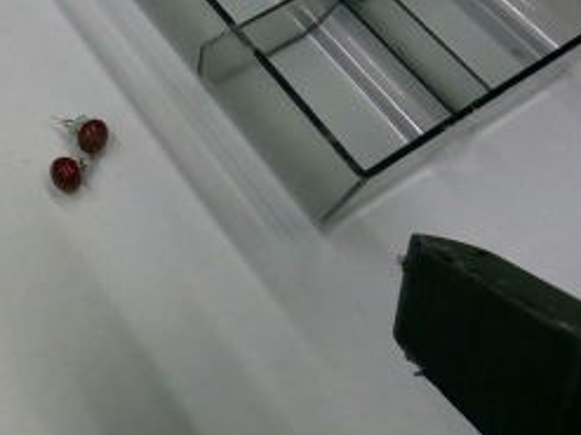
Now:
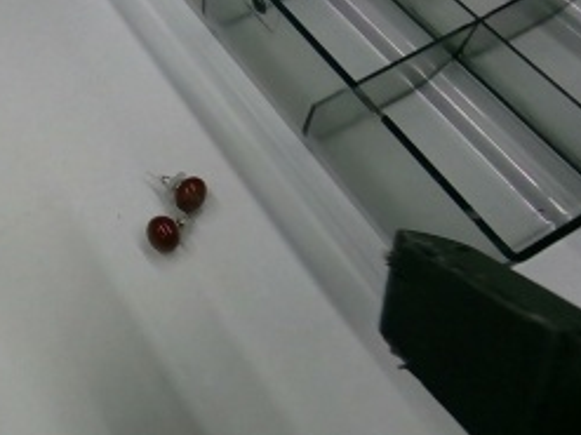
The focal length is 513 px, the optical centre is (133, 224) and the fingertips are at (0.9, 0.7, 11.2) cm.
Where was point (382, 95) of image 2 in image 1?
[273, 37]
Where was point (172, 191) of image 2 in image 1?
[74, 133]
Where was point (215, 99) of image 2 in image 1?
[119, 45]
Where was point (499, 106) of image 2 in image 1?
[381, 49]
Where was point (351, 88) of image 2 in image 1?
[231, 28]
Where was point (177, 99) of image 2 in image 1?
[82, 46]
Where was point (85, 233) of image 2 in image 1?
out of view
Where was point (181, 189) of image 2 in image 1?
[82, 131]
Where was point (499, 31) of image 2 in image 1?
out of view
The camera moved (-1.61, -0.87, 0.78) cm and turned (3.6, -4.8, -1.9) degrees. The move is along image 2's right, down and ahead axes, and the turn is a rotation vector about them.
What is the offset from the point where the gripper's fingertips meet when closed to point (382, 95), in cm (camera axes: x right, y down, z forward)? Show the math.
Match in image 1: (273, 37)
Lens distortion: small
Corrected for the turn = (273, 37) rotated by (-3.6, 4.8, 1.9) degrees = (323, 74)
Shift in x = 323 - 382 = -59 px
Pixels from centre = 323 - 133 = 190 px
Depth = (focal length * move right - pixels from centre * move ahead) / shift = (513 * (-1.61) - 190 * 0.78) / (-59) = (-825.93 - 148.2) / (-59) = -974.13 / (-59) = 16.5 cm
Right of the camera = (x - centre x) * depth / focal length = (382 - 133) * 16.5 / 513 = 8.0 cm
Down from the camera = (y - centre y) * depth / focal length = (95 - 224) * 16.5 / 513 = -4.1 cm
Offset = (right, down, depth) - fingertips = (8.0, -4.1, 16.5) - (0.9, 0.7, 11.2) = (7.1, -4.8, 5.3) cm
If I closed now, would that point be between the fingertips? no
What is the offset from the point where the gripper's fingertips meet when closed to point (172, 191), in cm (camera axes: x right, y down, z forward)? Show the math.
Match in image 1: (74, 133)
Lens distortion: small
Corrected for the turn = (74, 133) rotated by (-3.6, 4.8, 1.9) degrees = (120, 165)
Shift in x = 120 - 172 = -52 px
Pixels from centre = 120 - 133 = -13 px
Depth = (focal length * move right - pixels from centre * move ahead) / shift = (513 * (-1.61) - (-13) * 0.78) / (-52) = (-825.93 - (-10.14)) / (-52) = -815.79 / (-52) = 15.7 cm
Right of the camera = (x - centre x) * depth / focal length = (172 - 133) * 15.7 / 513 = 1.2 cm
Down from the camera = (y - centre y) * depth / focal length = (191 - 224) * 15.7 / 513 = -1.0 cm
Offset = (right, down, depth) - fingertips = (1.2, -1.0, 15.7) - (0.9, 0.7, 11.2) = (0.3, -1.7, 4.5) cm
If I closed now, would that point be between the fingertips? no
